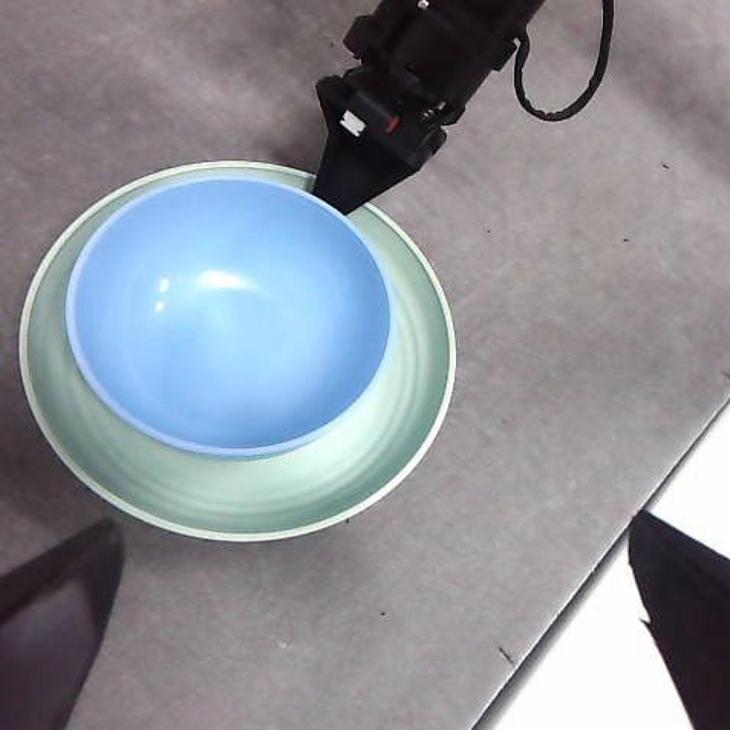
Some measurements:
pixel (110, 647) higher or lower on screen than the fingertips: lower
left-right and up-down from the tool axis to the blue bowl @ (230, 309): 7.6 cm left / 2.4 cm down
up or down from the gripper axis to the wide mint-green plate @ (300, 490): down
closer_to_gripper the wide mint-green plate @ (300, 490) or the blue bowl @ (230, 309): the wide mint-green plate
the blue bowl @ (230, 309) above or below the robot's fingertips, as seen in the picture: above
